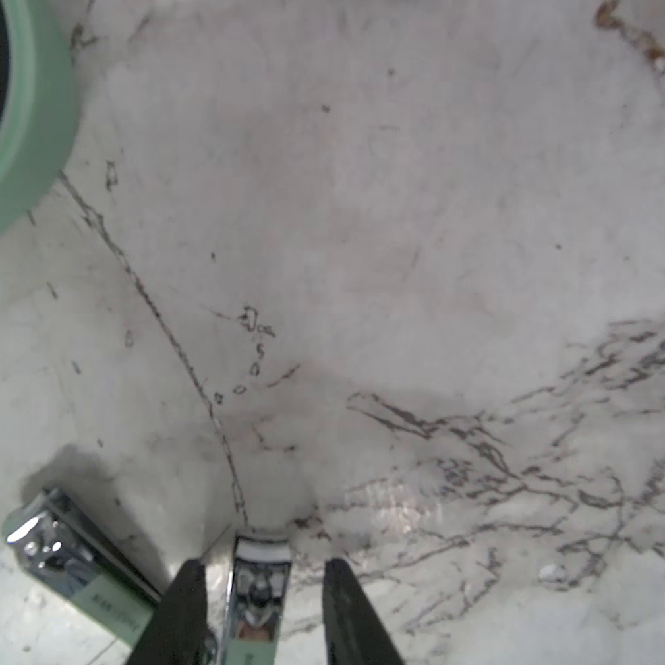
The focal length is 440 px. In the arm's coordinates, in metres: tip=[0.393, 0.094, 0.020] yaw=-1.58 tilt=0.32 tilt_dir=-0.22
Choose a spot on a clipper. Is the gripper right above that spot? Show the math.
Clipper: at (252, 638)
Where the gripper would land: (271, 592)
Error right in the picture ≈ -0.004 m
Error up in the picture ≈ -0.010 m
Picture right, in the arm's axes = (cos(yaw), sin(yaw)) = (cos(-1.58), sin(-1.58)) = (-0.009, -1.000)
Picture up, in the arm's axes = (-sin(yaw), cos(yaw)) = (1.000, -0.009)
Move = error right × picture right + error up × picture up = -0.004 × (-0.009, -1.000) + (-0.010) × (1.000, -0.009) = (-0.010, 0.004) m
New position = tip + move = (0.393, 0.094) + (-0.010, 0.004) = (0.383, 0.098) m
Distance to move = √((-0.010)² + 0.004²) = 0.011 m
Lined up (within 0.02 m)? 0.011 < 0.02, so yes
